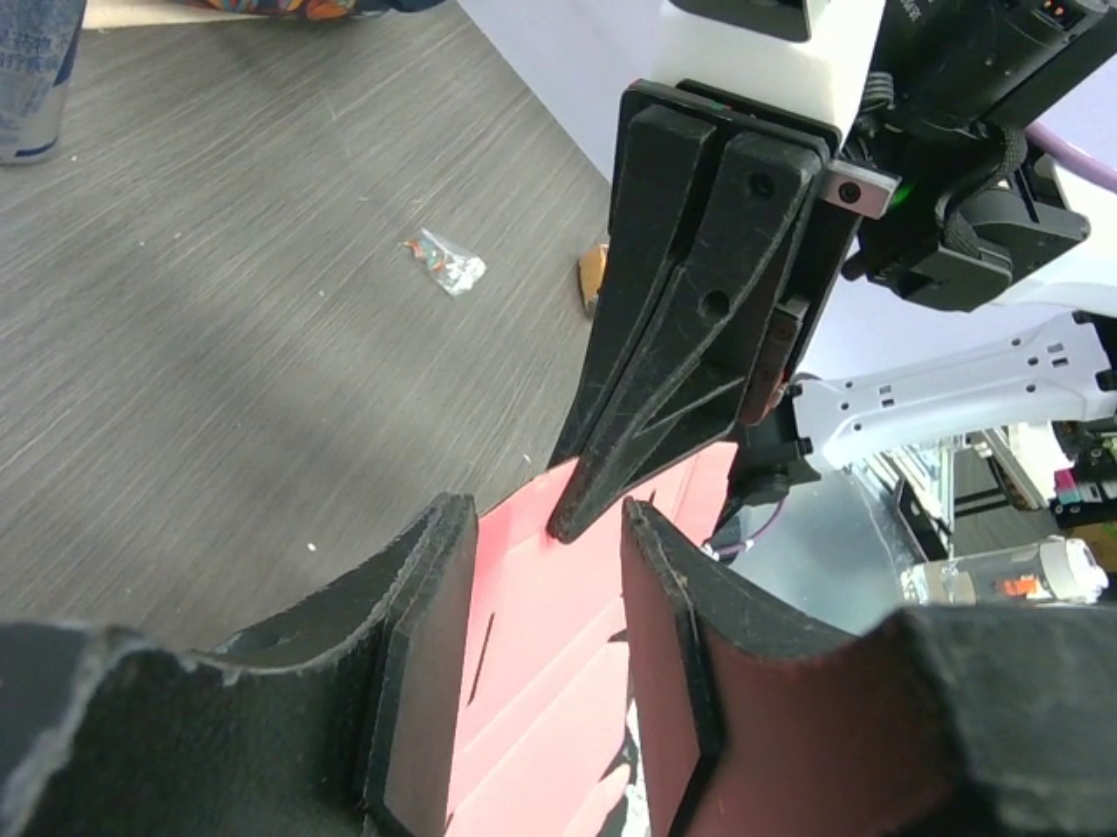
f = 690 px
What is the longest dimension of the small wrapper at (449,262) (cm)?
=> 5.8 cm.
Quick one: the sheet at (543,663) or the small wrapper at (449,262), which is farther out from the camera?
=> The small wrapper.
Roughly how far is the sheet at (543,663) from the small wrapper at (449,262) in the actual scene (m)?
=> 0.375 m.
